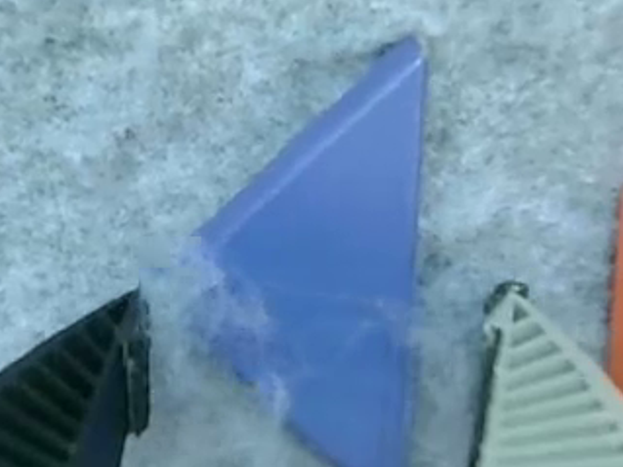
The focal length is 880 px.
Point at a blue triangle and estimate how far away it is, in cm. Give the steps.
Position in the image: (315, 241)
Opposite edges: (220, 267), (415, 275)
Size in the image = √((415 - 220)² + (275 - 267)²) = 195 px
Physical size ≈ 2.5 cm
Depth = focal length · physical size / size in the image = 880 · 2.5 / 195 = 11.3 cm
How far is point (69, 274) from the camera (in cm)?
12.5
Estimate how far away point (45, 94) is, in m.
0.116
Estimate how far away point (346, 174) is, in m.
0.107
